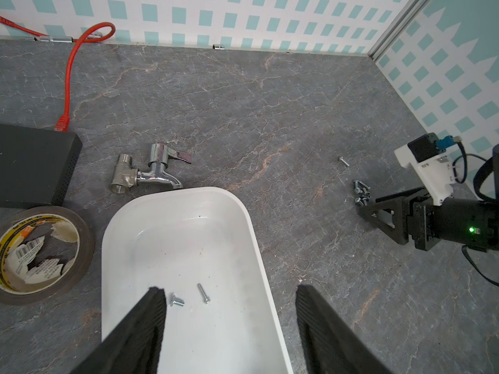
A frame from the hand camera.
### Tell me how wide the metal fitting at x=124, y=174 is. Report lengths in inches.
~1.3 inches

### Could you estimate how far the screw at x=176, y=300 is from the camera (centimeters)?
~25.3 centimeters

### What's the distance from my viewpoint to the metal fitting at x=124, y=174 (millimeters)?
~288 millimeters

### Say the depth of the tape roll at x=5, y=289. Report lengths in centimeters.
~21.1 centimeters

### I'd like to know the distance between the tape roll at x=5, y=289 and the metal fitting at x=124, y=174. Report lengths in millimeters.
~158 millimeters

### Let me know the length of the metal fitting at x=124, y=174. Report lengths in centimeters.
~5.4 centimeters

